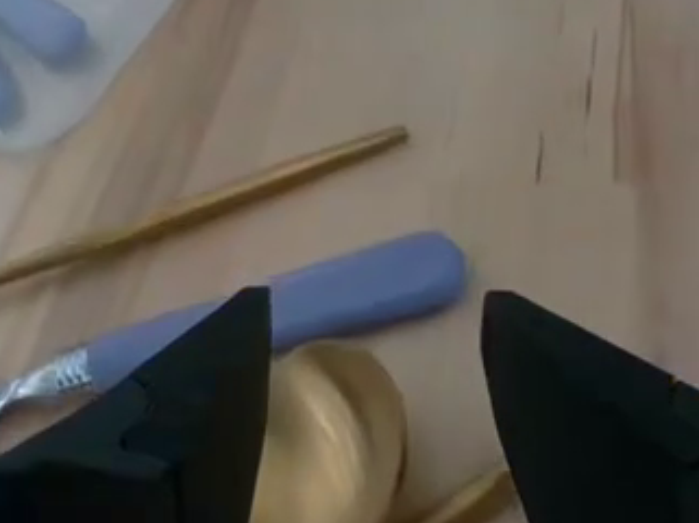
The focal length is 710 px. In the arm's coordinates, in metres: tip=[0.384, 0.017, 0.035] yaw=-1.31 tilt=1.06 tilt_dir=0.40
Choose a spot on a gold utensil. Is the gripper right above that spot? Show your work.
Gold utensil: pixel (486, 495)
Going straight down, the gripper lands at: (430, 432)
Offset right in the picture ~ 0.010 m
Offset up in the picture ~ -0.013 m
Picture right, in the arm's axes = (cos(yaw), sin(yaw)) = (cos(-1.31), sin(-1.31)) = (0.258, -0.966)
Picture up, in the arm's axes = (-sin(yaw), cos(yaw)) = (0.966, 0.258)
Move = offset right * picture right + offset up * picture up = 0.010 * (0.258, -0.966) + (-0.013) * (0.966, 0.258) = (-0.010, -0.013) m
New position = tip + move = (0.384, 0.017) + (-0.010, -0.013) = (0.374, 0.004) m
Length of the move = sqrt((-0.010)**2 + (-0.013)**2) = 0.016 m
Lined up (within 0.02 m)? 0.016 < 0.02, so yes
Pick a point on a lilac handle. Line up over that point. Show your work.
Lilac handle: pixel (390, 284)
Going straight down, the gripper lands at: (430, 432)
Offset right in the picture ~ -0.004 m
Offset up in the picture ~ 0.031 m
Picture right, in the arm's axes = (cos(yaw), sin(yaw)) = (cos(-1.31), sin(-1.31)) = (0.258, -0.966)
Picture up, in the arm's axes = (-sin(yaw), cos(yaw)) = (0.966, 0.258)
Move = offset right * picture right + offset up * picture up = -0.004 * (0.258, -0.966) + 0.031 * (0.966, 0.258) = (0.029, 0.012) m
New position = tip + move = (0.384, 0.017) + (0.029, 0.012) = (0.413, 0.029) m
Length of the move = sqrt(0.029**2 + 0.012**2) = 0.031 m
Lined up to begin with (within 0.02 m)? 0.031 >= 0.02, so no
